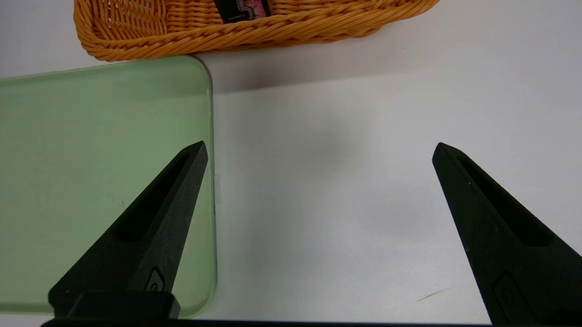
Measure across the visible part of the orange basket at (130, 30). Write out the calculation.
True size ≈ 26.5 cm
Opposite edges: (77, 30), (377, 30)
Apparent size = 377 - 77 = 300 px
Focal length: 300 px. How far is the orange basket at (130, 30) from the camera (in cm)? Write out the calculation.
Depth = focal length × true size / apparent size = 300 × 26.5 / 300 = 26.5 cm
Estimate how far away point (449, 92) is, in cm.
27.4
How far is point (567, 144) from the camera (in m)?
0.253
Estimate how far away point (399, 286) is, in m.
0.265
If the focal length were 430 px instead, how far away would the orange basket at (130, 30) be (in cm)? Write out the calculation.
Depth = focal length × true size / apparent size = 430 × 26.5 / 300 = 38.0 cm
